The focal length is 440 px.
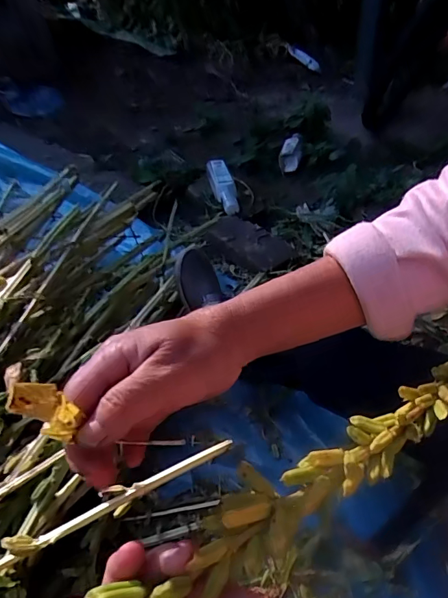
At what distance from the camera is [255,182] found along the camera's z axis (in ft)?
4.698

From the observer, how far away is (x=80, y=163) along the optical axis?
4.565 ft

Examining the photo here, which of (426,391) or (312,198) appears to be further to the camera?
(312,198)

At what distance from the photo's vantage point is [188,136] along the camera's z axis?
1.623 meters

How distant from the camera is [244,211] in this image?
4.032ft

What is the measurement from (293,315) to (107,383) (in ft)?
0.352

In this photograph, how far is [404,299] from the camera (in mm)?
271

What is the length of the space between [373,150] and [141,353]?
151.1 centimetres

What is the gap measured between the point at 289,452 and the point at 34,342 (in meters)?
0.446

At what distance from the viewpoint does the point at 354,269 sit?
10.05 inches

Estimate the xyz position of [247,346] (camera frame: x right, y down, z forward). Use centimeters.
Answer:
(1.5, 2.7, 24.2)

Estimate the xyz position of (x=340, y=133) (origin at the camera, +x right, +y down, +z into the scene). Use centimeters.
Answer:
(42.0, -57.2, 157.6)

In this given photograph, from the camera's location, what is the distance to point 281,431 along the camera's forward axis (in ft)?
2.447

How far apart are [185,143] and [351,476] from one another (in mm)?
1481

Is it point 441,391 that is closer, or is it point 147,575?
point 147,575

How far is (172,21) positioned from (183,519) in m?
2.282

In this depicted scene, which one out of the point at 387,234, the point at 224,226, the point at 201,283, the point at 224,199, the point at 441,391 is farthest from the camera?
the point at 224,199

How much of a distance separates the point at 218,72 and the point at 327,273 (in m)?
2.081

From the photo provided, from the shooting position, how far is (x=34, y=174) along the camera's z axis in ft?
4.545

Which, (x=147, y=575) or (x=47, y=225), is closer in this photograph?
(x=147, y=575)

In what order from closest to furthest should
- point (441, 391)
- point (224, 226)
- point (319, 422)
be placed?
1. point (441, 391)
2. point (319, 422)
3. point (224, 226)

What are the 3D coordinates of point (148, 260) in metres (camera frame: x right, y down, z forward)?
(-0.134, -0.065, 0.872)

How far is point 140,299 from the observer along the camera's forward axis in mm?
839
